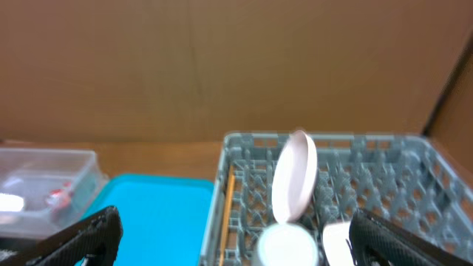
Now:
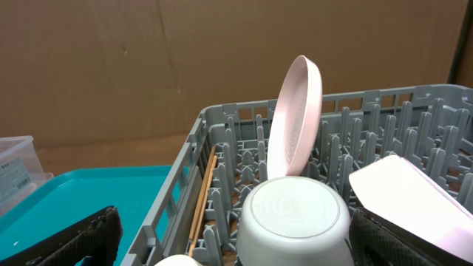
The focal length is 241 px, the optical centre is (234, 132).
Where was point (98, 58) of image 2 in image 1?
[137, 79]
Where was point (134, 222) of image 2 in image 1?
[178, 227]
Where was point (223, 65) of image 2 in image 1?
[243, 93]
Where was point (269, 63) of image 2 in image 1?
[282, 95]
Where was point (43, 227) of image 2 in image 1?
hidden
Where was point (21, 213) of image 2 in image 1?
[95, 210]
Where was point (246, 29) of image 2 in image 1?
[265, 68]
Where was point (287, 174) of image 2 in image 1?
[287, 221]
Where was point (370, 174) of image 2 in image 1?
[335, 233]
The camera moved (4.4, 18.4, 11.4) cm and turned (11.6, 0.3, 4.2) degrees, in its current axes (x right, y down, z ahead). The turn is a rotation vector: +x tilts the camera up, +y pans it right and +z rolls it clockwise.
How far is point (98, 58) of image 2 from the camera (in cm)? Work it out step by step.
In image 1: (137, 79)
Lens distortion: small
With the camera's turn undone = (137, 79) rotated by (-11.6, -0.3, -4.2) degrees = (136, 136)
Disparity in y = 136 − 58 = 78 px
Pixels from centre = 136 − 132 = 4 px
Depth = (focal length × move down − pixels from centre × move ahead) / disparity = (241 × 18.4 − 4 × 11.4) / 78 = (4434.4 − 45.6) / 78 = 4388.8 / 78 = 56.3 cm
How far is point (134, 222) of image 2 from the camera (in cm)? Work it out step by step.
In image 1: (178, 227)
Lens distortion: small
With the camera's turn undone = (178, 227) rotated by (-11.6, -0.3, -4.2) degrees = (180, 294)
Disparity in y = 294 − 222 = 72 px
Pixels from centre = 294 − 132 = 162 px
Depth = (focal length × move down − pixels from centre × move ahead) / disparity = (241 × 18.4 − 162 × 11.4) / 72 = (4434.4 − 1846.8) / 72 = 2587.6 / 72 = 35.9 cm
